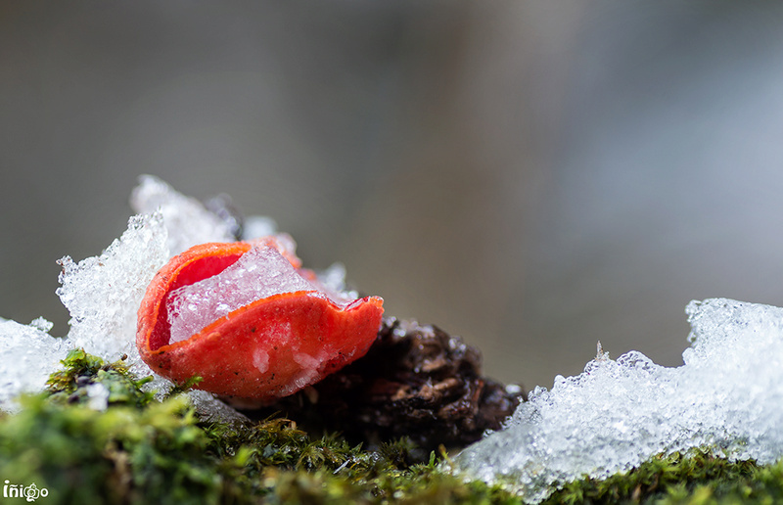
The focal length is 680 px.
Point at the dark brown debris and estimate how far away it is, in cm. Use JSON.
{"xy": [405, 392], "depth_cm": 9.8}
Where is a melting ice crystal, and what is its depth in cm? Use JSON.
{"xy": [231, 291], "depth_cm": 8.5}
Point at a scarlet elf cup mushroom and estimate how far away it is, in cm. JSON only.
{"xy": [250, 320], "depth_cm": 7.9}
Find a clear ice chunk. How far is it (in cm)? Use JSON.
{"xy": [114, 291], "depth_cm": 9.0}
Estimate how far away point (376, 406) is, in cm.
9.9
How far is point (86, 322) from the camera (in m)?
0.09
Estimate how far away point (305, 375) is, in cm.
8.7
